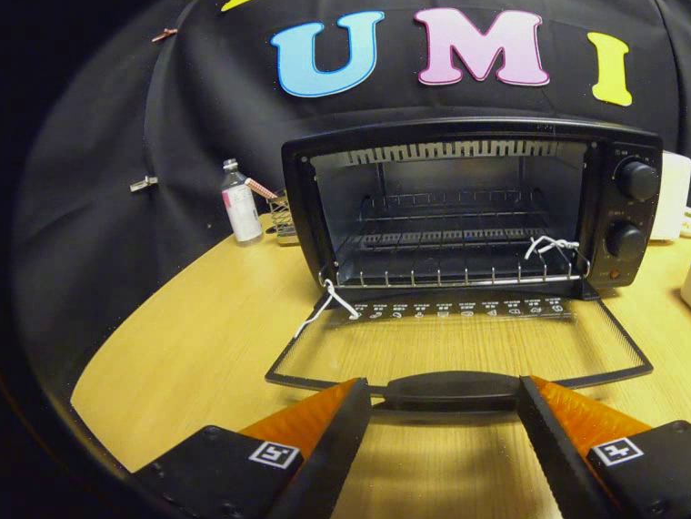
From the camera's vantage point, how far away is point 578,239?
0.20 metres

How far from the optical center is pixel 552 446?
0.06 metres

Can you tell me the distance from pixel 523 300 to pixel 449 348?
9.4cm

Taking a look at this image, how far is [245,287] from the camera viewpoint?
1.416 feet

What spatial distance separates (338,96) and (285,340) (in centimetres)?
68.4

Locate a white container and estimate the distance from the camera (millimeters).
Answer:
(671,196), 218 millimeters

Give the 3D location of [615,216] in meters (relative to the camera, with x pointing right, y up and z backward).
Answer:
(0.224, 0.046, -0.174)

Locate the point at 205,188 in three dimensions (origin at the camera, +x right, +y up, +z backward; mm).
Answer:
(-459, 244, -838)

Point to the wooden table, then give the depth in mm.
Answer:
(196, 333), 346 mm

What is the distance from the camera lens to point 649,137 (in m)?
0.13

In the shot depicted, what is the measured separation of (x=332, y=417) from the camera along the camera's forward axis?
0.355 feet

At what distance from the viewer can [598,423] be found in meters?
0.06

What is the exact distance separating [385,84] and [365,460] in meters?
0.82

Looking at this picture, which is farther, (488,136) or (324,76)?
(324,76)

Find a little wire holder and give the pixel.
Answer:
[283,219]

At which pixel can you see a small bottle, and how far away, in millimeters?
[242,203], 576 millimeters

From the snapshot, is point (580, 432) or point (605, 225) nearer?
point (580, 432)

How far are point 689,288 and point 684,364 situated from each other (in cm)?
11.9

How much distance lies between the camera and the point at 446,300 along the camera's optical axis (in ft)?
0.91

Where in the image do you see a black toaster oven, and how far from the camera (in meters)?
[623, 196], 0.162 meters

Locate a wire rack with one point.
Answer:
(451, 265)

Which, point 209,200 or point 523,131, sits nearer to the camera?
point 523,131

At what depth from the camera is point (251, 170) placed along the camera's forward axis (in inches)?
31.48
